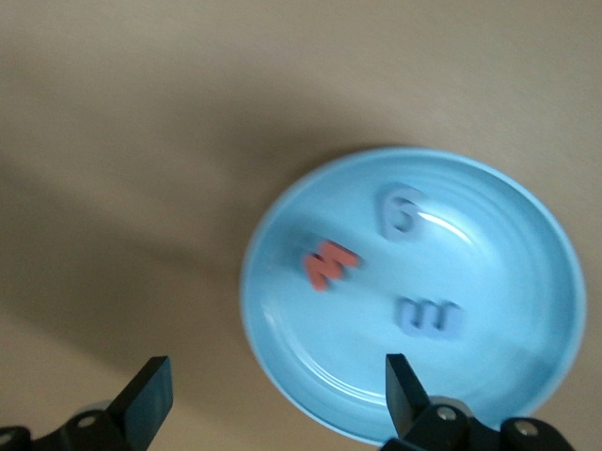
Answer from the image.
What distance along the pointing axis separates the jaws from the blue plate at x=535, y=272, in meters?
It's 0.051 m.
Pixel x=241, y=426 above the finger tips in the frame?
No.
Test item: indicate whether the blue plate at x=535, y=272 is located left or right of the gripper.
Confirmed: right.
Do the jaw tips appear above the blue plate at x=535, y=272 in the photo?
No.
